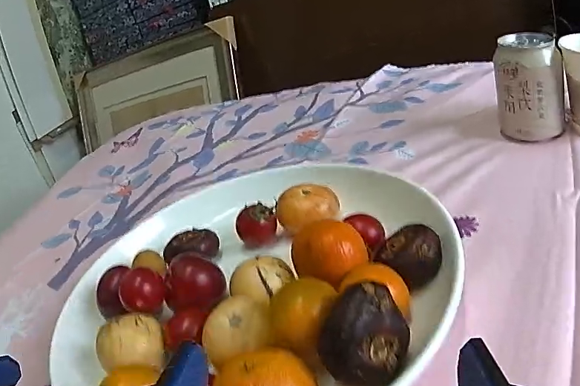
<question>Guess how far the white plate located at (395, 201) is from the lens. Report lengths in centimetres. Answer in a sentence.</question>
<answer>The z-distance from the camera to the white plate located at (395, 201) is 30 cm.</answer>
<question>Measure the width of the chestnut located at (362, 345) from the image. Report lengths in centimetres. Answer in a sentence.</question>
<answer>The chestnut located at (362, 345) is approximately 4 cm in width.</answer>
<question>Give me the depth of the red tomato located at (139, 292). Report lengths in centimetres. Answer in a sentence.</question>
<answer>The distance between the lens and the red tomato located at (139, 292) is 24 cm.</answer>
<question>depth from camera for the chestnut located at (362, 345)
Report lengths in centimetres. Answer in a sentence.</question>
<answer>From where the picture was taken, the chestnut located at (362, 345) is about 18 cm away.</answer>
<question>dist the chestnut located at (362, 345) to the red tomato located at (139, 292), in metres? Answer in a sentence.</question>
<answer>From the chestnut located at (362, 345) to the red tomato located at (139, 292) it is 0.14 m.</answer>
